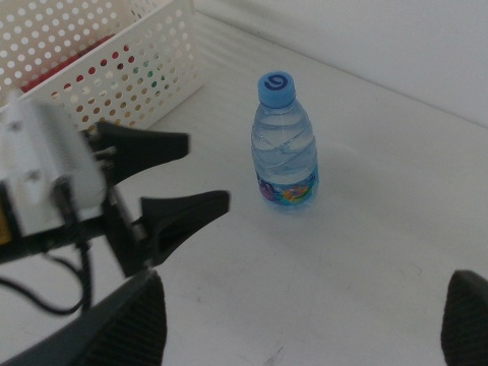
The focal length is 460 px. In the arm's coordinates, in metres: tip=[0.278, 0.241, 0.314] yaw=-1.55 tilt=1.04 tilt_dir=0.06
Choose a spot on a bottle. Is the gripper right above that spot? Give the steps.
Bottle: pixel (285, 147)
Going straight down, the gripper lands: below the picture
Offset right in the picture ≈ -0.016 m
Offset up in the picture ≈ 0.237 m
Picture right, in the arm's axes = (cos(yaw), sin(yaw)) = (cos(-1.55), sin(-1.55)) = (0.021, -1.000)
Picture up, in the arm's axes = (-sin(yaw), cos(yaw)) = (1.000, 0.021)
Move = offset right × picture right + offset up × picture up = -0.016 × (0.021, -1.000) + 0.237 × (1.000, 0.021) = (0.237, 0.021) m
Goal = tip + move = (0.278, 0.241) + (0.237, 0.021) = (0.515, 0.262) m
Length of the move = √(0.237² + 0.021²) = 0.238 m
Lined up (within 0.02 m)? 0.238 ≥ 0.02, so no
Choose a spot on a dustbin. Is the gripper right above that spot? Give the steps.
Dustbin: pixel (108, 71)
Going straight down, the gripper lands: below the picture
Offset right in the picture ≈ -0.205 m
Offset up in the picture ≈ 0.354 m
Picture right, in the arm's axes = (cos(yaw), sin(yaw)) = (cos(-1.55), sin(-1.55)) = (0.021, -1.000)
Picture up, in the arm's axes = (-sin(yaw), cos(yaw)) = (1.000, 0.021)
Move = offset right × picture right + offset up × picture up = -0.205 × (0.021, -1.000) + 0.354 × (1.000, 0.021) = (0.350, 0.212) m
Goal = tip + move = (0.278, 0.241) + (0.350, 0.212) = (0.628, 0.453) m
Length of the move = √(0.350² + 0.212²) = 0.409 m
Lined up (within 0.02 m)? 0.409 ≥ 0.02, so no
